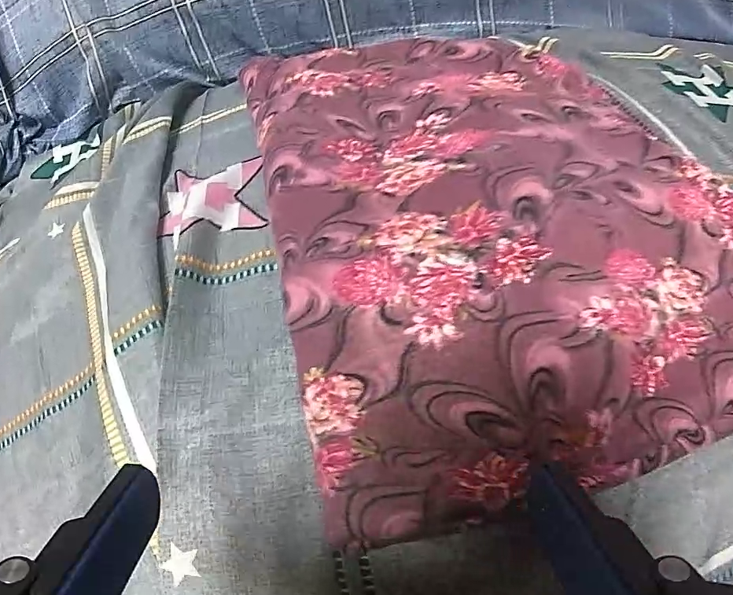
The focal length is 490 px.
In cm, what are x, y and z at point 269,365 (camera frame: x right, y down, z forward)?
(-4.2, 2.9, 20.7)

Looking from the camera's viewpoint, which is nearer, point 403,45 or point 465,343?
point 465,343

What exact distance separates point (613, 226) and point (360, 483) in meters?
0.139

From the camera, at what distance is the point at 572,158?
202 millimetres

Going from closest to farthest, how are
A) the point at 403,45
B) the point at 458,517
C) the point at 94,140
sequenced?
1. the point at 458,517
2. the point at 403,45
3. the point at 94,140

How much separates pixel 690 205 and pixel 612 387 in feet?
0.328

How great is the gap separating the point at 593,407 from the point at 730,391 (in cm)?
6.4

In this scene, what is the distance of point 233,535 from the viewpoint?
16.8 centimetres

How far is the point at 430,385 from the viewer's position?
161 millimetres

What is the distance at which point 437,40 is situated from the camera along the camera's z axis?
0.305 metres

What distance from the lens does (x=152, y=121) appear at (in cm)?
37.6

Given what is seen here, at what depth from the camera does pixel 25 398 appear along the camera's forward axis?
0.231m

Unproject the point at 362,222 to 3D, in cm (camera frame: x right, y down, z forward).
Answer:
(-0.2, -3.1, 20.0)

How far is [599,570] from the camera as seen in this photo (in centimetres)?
6.9

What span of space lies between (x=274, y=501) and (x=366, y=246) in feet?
0.352

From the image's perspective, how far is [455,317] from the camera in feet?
0.564

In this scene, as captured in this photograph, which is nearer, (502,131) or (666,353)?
(666,353)
